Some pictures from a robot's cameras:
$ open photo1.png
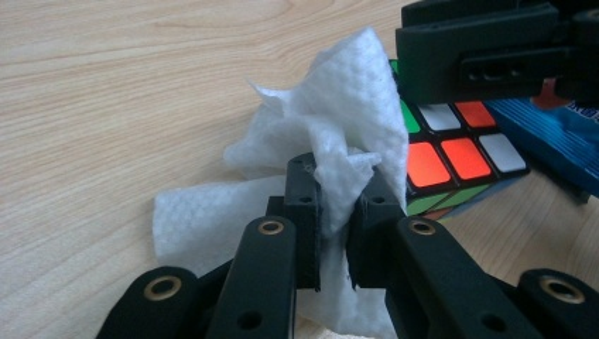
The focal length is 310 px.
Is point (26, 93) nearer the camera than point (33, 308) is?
Nope.
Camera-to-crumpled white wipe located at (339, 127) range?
8.4 centimetres.
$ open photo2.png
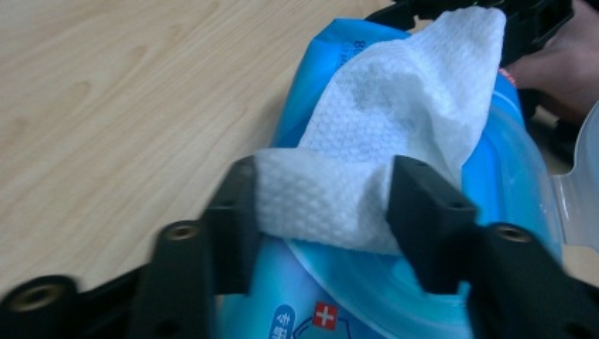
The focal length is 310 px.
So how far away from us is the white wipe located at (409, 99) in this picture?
11.9 centimetres.
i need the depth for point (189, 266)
5.8 centimetres.
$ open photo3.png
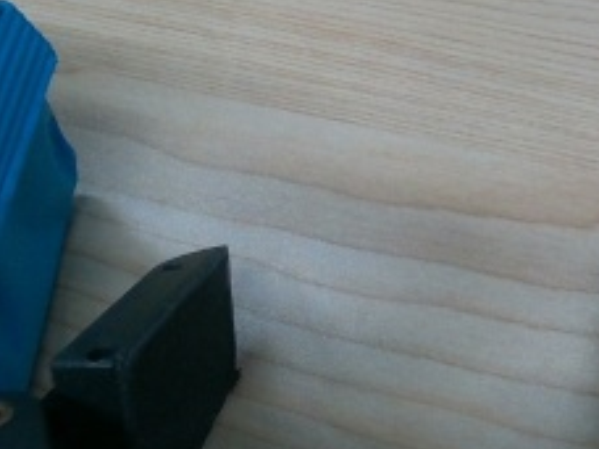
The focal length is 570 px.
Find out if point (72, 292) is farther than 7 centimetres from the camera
Yep.
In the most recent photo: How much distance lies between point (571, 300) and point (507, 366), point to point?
1.9 centimetres.
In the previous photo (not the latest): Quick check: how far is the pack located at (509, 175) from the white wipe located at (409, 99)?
4.7 centimetres.
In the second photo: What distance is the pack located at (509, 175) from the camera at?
11.5 centimetres.
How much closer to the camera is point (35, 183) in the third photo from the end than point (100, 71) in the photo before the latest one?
9.6 centimetres.
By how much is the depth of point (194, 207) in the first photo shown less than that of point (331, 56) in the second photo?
5.5 centimetres.
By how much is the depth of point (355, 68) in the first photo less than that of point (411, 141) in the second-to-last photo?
3.3 centimetres.
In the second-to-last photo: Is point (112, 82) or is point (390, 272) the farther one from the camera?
Point (112, 82).
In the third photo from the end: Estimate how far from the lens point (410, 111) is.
12.2 centimetres.
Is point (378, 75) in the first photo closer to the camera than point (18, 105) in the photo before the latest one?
Yep.
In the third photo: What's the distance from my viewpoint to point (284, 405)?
10.0 centimetres.
